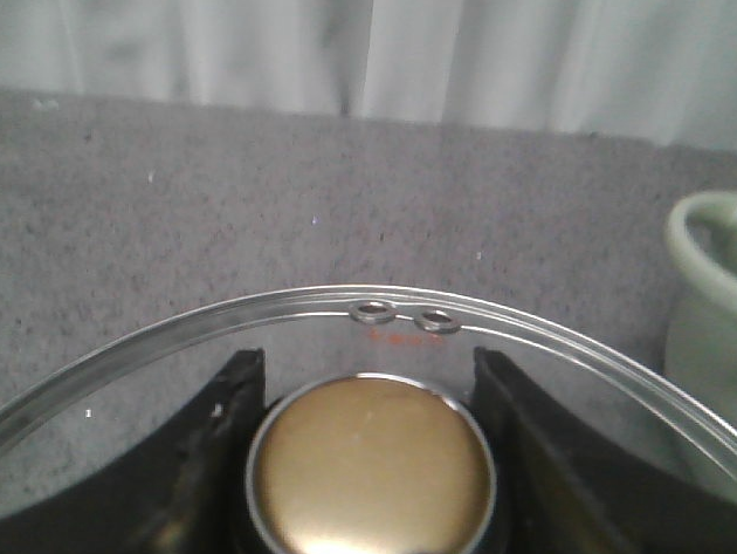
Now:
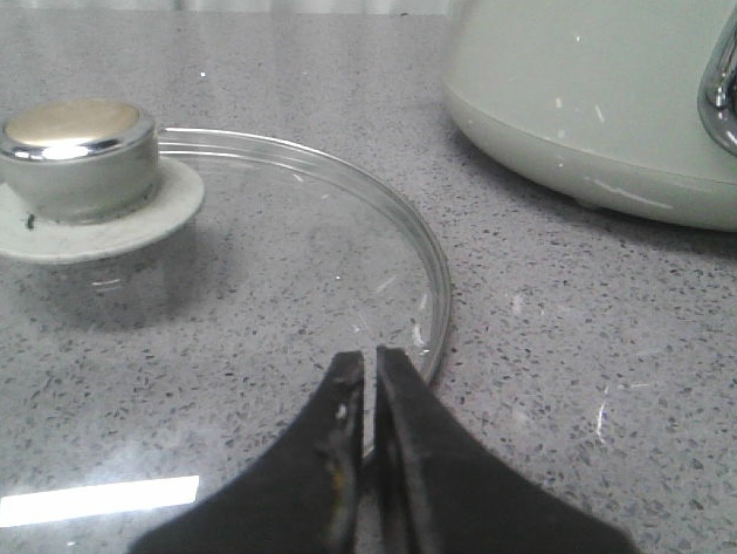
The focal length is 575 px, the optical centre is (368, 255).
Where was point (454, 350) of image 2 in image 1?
out of view
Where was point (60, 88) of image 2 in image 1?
[225, 264]
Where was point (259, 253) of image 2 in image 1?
out of view
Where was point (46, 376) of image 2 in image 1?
out of view
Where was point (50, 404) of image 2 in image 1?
out of view
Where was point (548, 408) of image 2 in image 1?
out of view
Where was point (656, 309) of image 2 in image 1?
out of view
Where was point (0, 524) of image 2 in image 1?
out of view
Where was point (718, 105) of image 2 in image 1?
out of view
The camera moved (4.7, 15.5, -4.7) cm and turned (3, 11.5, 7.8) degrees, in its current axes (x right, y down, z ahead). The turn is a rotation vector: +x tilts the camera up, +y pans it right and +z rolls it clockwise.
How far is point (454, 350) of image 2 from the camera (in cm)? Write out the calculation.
In image 1: out of view, so can't triangulate
Depth ≈ 19.8 cm
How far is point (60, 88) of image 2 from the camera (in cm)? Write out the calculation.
In image 1: (225, 264)
Lens distortion: small
Without the rotation = (225, 264) rotated by (-3, -11.5, -7.8) degrees = (99, 325)
Shift in y = 325 - 88 = 237 px
Pixels from centre = 325 - 255 = 70 px
Depth = (focal length · move down - pixels from centre · move ahead) / shift = (575 · 15.5 - 70 · (-4.7)) / 237 = (8912.5 - (-329)) / 237 = 9241.5 / 237 = 39.0 cm
